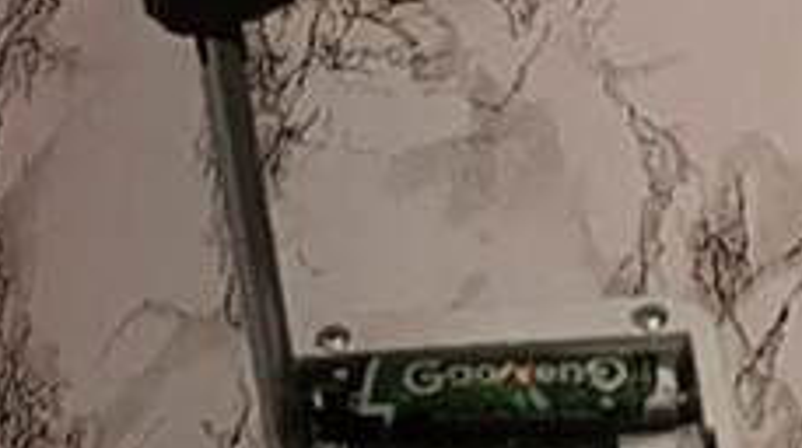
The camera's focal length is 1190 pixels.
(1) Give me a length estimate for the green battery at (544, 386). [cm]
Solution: Looks like 4.0 centimetres.
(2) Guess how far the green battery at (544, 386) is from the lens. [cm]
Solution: The camera is 12.7 centimetres from the green battery at (544, 386).
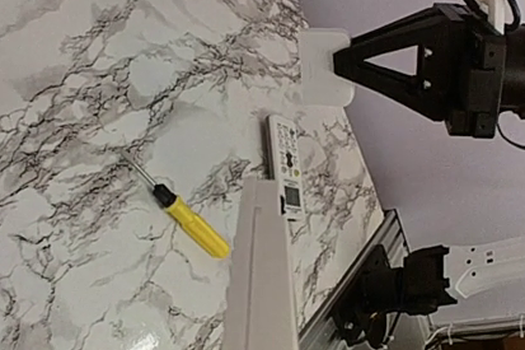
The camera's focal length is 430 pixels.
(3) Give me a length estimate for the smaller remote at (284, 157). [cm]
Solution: Looks like 12.6 centimetres.
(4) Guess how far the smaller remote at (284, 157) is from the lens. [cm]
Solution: The camera is 52.0 centimetres from the smaller remote at (284, 157).
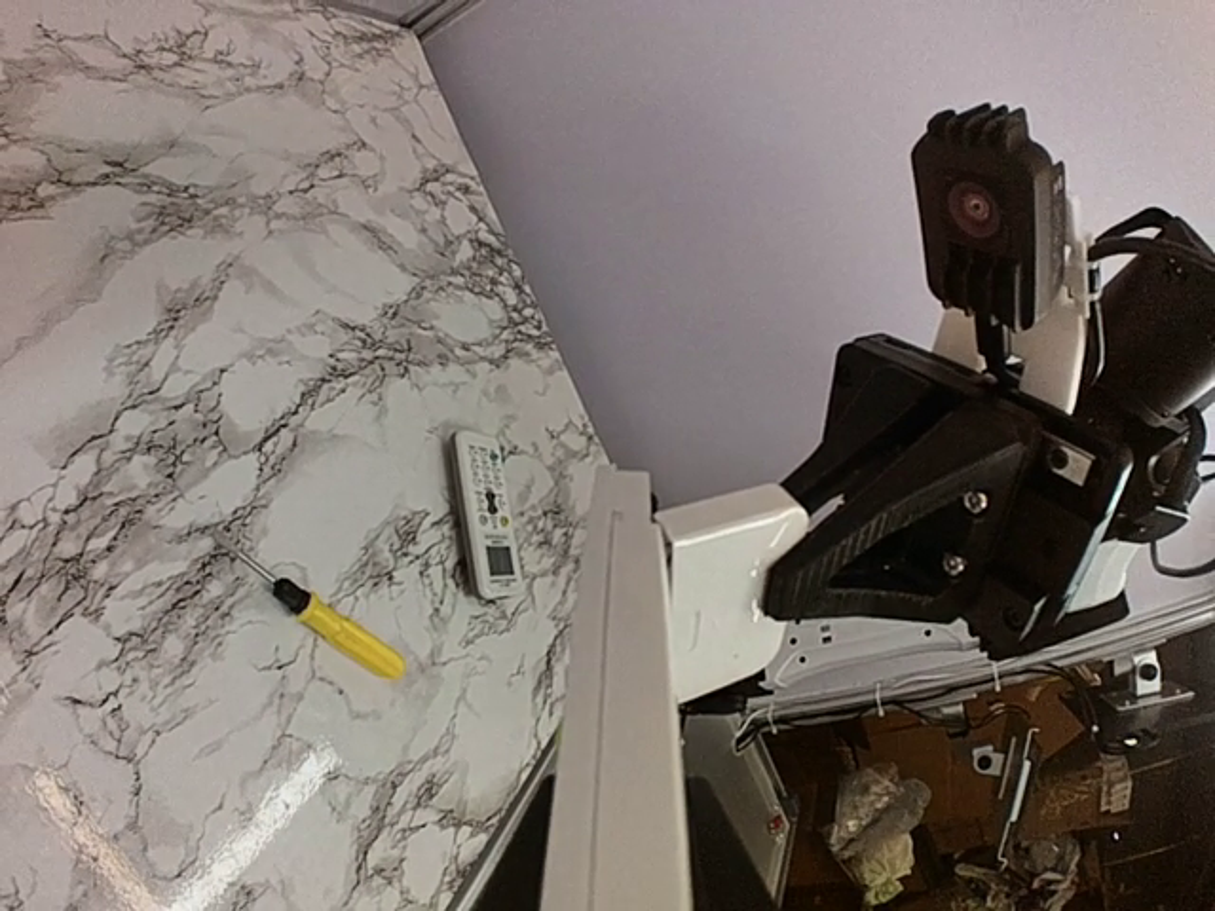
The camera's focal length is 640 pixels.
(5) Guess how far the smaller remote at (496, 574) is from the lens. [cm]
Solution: The camera is 46.9 centimetres from the smaller remote at (496, 574).
